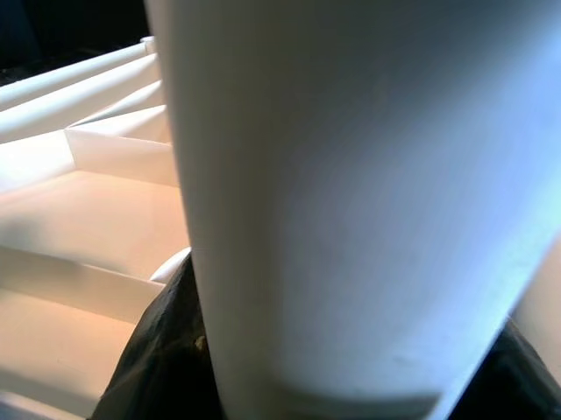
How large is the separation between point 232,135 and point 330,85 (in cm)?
1.5

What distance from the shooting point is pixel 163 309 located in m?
0.062

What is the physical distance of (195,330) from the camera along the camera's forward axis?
0.197 ft

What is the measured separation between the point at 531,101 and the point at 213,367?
0.207 feet

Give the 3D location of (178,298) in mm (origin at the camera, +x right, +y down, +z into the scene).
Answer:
(-18, 17, 63)

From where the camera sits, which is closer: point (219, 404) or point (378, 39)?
point (378, 39)

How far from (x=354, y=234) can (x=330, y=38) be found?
2.7 centimetres

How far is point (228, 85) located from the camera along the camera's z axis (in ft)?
0.154

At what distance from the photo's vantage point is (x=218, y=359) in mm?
61

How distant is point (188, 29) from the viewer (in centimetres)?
4.5

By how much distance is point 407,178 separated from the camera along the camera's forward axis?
0.161ft

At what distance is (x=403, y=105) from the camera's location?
4.6 cm

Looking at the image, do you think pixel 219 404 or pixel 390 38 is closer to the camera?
pixel 390 38

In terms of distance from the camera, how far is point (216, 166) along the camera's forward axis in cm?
5.3

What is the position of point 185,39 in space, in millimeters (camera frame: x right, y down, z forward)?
(-12, -21, 46)
